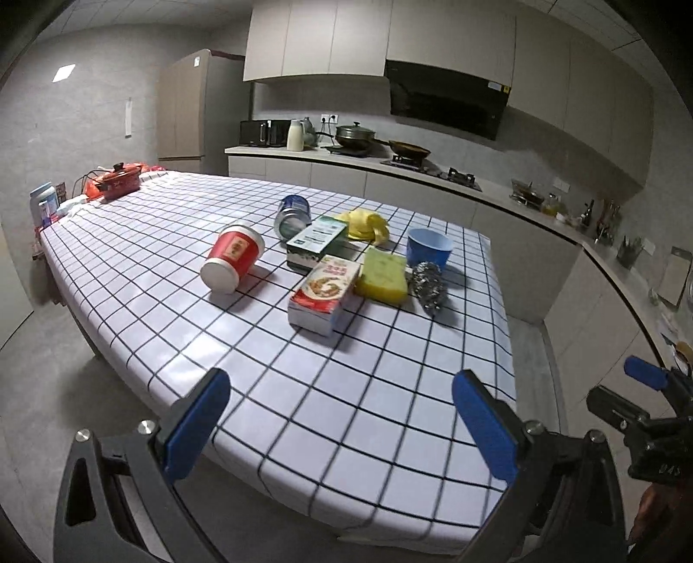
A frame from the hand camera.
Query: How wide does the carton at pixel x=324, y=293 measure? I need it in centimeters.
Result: 5 cm
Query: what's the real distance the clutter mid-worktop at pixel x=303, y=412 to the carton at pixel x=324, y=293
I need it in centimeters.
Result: 13 cm
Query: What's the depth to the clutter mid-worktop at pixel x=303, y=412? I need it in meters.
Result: 0.21 m
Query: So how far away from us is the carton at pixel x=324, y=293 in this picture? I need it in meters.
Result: 0.29 m
